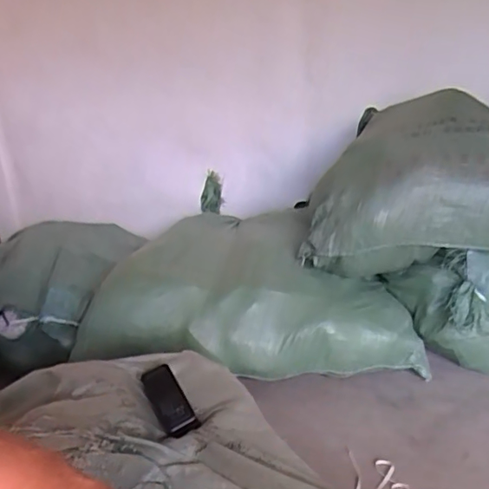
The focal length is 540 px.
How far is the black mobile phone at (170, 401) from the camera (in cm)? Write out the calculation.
Edge pixels: (150, 369), (186, 434)
True size across the line of sight ≈ 12.8 cm
Apparent size = √((186 - 150)² + (434 - 369)²) = 74 px
Distance = focal length × true size / apparent size = 540 × 12.8 / 74 = 93.4 cm
